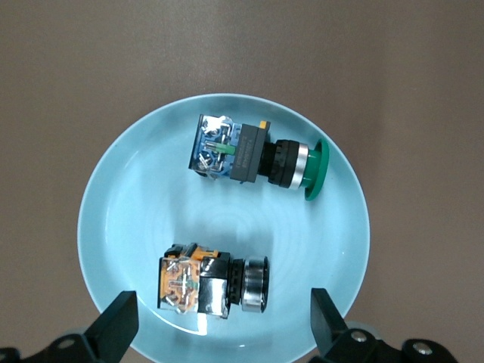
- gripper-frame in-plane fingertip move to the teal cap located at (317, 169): 0.05m to the right, then 0.07m up.
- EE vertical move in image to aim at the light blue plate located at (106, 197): Up.
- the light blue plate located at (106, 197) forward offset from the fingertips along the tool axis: 0.03m.
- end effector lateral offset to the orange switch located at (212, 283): 0.01m to the left.
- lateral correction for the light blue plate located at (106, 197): Left.
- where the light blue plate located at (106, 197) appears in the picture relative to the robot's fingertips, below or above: Above.
